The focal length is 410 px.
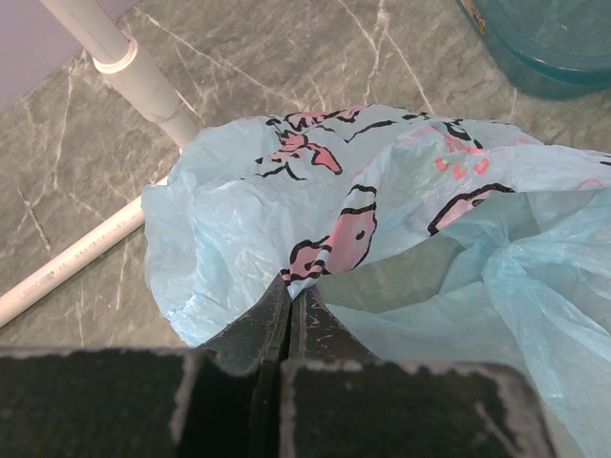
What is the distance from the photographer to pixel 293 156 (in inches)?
8.77

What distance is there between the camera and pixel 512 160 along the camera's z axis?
173mm

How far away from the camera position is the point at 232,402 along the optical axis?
0.151 ft

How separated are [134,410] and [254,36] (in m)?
0.52

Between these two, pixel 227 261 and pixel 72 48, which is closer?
pixel 227 261

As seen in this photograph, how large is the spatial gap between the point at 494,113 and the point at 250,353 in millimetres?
398

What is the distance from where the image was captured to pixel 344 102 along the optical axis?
43.7 cm

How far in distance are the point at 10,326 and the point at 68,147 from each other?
21.5 centimetres

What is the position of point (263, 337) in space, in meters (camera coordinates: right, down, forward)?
(-0.009, 0.023, 0.086)

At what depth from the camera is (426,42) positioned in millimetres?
437

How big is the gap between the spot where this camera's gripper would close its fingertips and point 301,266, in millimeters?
13

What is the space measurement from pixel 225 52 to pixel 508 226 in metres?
0.37

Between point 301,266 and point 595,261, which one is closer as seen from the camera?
point 301,266

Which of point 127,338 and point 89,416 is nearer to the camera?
point 89,416

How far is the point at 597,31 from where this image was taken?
0.40 meters

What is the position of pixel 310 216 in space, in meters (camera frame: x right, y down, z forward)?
(0.002, -0.005, 0.171)

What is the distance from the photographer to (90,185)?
18.88 inches

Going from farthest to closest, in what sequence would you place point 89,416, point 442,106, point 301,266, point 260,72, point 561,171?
point 260,72
point 442,106
point 561,171
point 301,266
point 89,416

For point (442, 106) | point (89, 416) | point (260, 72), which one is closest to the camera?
point (89, 416)

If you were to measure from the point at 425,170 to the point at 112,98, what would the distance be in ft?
1.53

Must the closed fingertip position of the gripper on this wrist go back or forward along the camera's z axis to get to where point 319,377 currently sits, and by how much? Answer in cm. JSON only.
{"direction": "back", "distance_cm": 11.7}

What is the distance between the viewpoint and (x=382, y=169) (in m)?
0.17

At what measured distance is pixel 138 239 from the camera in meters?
0.44

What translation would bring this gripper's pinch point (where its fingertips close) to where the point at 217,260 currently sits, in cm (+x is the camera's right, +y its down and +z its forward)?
(-3.6, -0.5, 3.3)

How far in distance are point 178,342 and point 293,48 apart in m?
0.34

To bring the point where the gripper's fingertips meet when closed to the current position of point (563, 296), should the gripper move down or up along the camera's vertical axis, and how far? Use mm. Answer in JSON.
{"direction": "down", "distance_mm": 29}

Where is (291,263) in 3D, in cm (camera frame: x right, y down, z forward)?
(-0.5, 1.2, 14.3)
